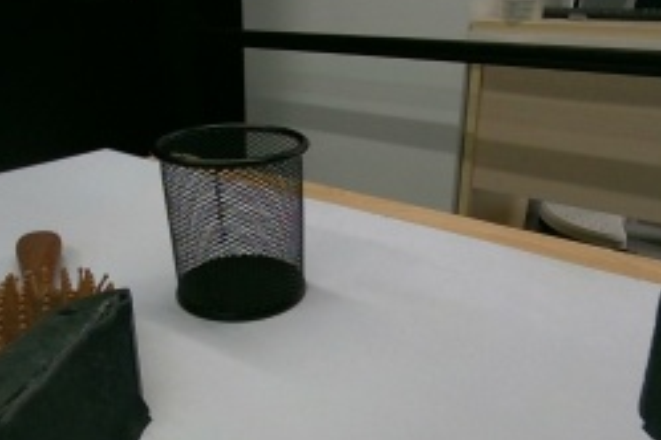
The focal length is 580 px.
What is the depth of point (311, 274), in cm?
40.0
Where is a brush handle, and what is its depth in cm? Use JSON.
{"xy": [41, 245], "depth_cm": 40.0}
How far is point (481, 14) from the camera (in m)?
1.401
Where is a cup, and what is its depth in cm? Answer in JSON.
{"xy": [229, 163], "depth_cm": 30.2}
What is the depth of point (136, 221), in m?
0.489
